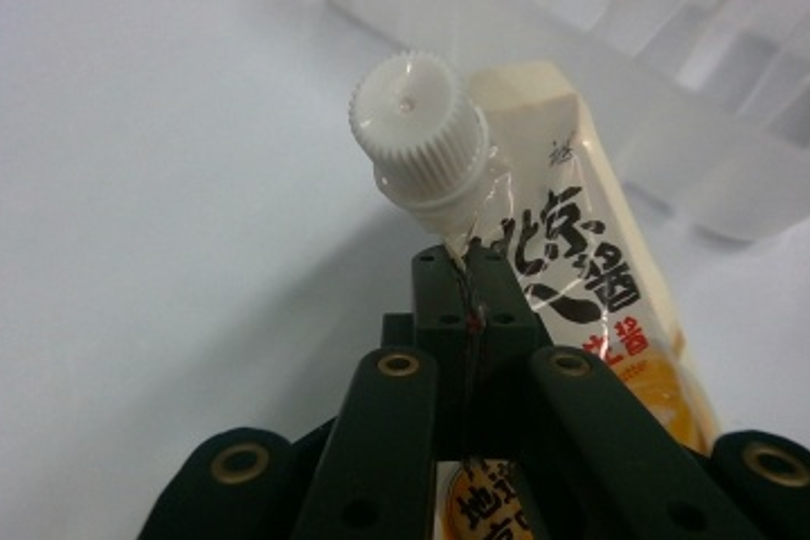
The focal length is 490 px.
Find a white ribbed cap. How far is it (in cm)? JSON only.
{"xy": [415, 118], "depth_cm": 8.4}
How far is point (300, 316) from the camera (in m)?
0.154
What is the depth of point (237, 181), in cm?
17.7
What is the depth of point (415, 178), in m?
0.087
